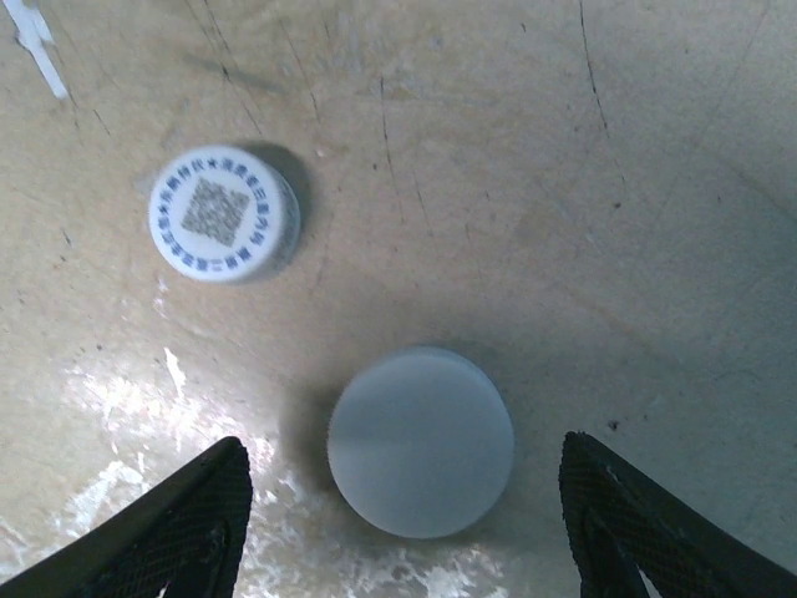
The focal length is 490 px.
3D dist the table at (598, 188) to the printed cap at (223, 214) = 0.083 m.
width across the printed cap at (223, 214) = 0.031 m.
camera-to-plain white cap at (421, 441) distance = 0.104 m.
the plain white cap at (421, 441) width across = 0.041 m.
camera-to-table at (598, 188) distance = 0.111 m.
the printed cap at (223, 214) range from camera = 0.102 m.
